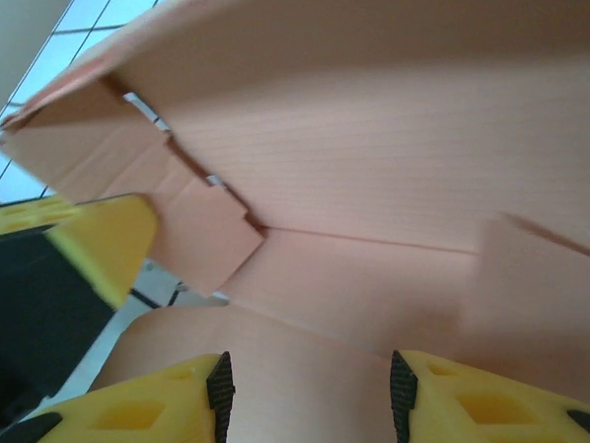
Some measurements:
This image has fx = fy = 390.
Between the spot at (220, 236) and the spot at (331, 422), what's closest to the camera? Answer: the spot at (331, 422)
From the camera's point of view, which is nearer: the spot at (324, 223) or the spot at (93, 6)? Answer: the spot at (324, 223)
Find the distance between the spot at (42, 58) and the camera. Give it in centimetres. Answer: 45.8 centimetres
